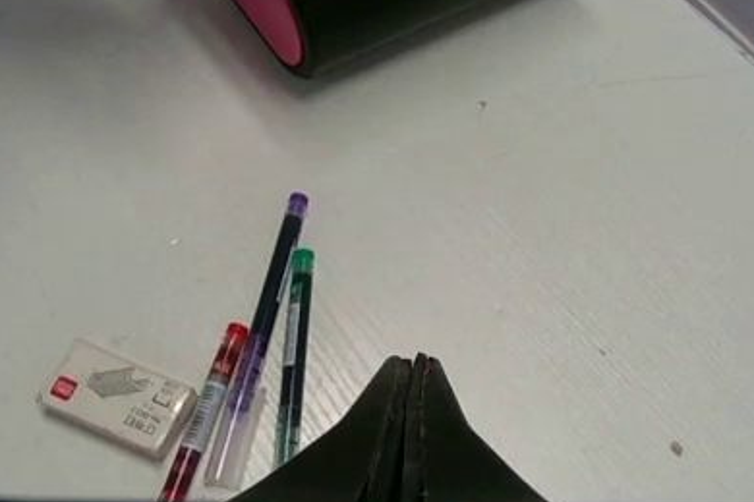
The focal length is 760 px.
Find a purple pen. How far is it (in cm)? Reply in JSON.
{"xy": [244, 383], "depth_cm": 32.4}
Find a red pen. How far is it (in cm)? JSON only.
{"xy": [209, 402], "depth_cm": 31.9}
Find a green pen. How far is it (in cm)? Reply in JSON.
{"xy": [304, 261], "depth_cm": 35.4}
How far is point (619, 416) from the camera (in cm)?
35.2
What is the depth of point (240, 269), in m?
0.354
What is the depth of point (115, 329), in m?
0.332
